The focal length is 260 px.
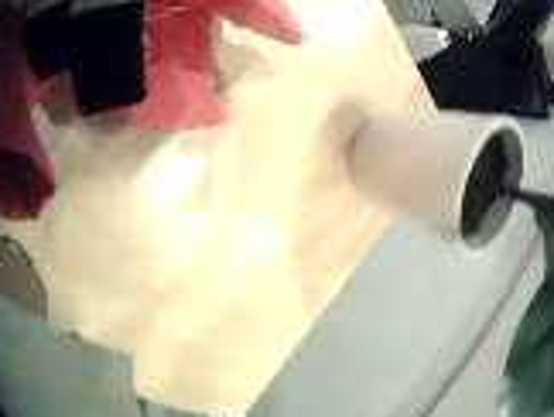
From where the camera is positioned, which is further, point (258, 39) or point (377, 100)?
point (377, 100)

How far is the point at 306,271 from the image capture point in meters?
0.440

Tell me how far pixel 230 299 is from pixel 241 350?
0.373 ft

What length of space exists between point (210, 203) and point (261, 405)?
1103 mm

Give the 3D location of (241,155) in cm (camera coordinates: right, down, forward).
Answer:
(-4.8, -6.6, 34.9)

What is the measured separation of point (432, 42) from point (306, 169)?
0.826 m

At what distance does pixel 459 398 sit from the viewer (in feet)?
1.614

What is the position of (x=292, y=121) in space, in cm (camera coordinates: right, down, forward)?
(1.5, -11.7, 35.0)

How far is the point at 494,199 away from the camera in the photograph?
281 millimetres

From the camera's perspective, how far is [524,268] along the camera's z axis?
491 millimetres

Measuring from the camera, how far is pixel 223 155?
342 millimetres

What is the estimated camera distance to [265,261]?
0.410 m

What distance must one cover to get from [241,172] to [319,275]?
0.725ft

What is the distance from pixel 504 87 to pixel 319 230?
1.042 metres

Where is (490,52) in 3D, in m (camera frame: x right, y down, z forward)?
(0.744, -0.624, 0.633)

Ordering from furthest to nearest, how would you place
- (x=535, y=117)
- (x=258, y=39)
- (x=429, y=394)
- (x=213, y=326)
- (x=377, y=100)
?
(x=535, y=117) → (x=429, y=394) → (x=213, y=326) → (x=377, y=100) → (x=258, y=39)

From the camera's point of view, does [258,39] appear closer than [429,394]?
Yes

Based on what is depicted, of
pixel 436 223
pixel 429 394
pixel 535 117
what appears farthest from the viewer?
pixel 535 117

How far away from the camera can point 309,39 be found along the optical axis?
312 millimetres

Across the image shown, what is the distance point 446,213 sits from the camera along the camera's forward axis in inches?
8.71

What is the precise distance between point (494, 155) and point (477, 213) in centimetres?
9.4

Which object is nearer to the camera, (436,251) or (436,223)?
(436,223)

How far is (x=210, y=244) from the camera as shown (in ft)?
1.235
